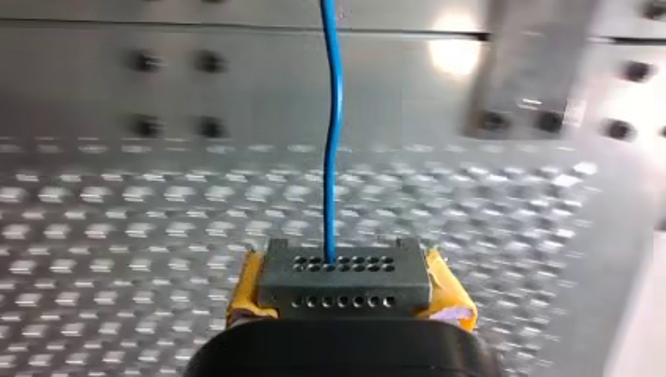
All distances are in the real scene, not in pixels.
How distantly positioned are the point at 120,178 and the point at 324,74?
11.3 centimetres

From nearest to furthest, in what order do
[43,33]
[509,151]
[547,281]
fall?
1. [43,33]
2. [509,151]
3. [547,281]

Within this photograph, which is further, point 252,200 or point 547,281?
point 547,281

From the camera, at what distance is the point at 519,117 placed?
239 mm

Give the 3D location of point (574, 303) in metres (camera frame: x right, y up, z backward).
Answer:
(0.147, -0.063, -0.292)

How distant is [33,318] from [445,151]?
0.24m

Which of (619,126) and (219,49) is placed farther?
(619,126)

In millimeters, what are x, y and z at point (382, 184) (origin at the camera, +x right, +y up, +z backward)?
(25, 9, -250)

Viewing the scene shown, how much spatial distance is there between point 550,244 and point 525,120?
80 mm

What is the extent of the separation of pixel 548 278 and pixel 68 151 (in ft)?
0.89

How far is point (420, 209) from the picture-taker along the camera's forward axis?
25.7 centimetres

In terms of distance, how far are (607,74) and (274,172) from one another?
0.17 meters

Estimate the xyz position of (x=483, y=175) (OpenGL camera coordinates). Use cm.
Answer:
(7.9, 1.4, -25.3)

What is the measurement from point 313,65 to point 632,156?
0.588 feet

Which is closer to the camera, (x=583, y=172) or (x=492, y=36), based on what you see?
(x=492, y=36)

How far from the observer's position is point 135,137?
0.748 feet

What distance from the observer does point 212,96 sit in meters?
0.22

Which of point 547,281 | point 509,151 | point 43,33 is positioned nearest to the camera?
point 43,33

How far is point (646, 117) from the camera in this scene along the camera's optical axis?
9.83 inches

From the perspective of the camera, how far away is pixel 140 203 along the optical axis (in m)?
0.24

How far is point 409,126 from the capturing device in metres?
0.24

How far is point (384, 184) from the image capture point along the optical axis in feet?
0.82

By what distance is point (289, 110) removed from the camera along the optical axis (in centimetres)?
23.0
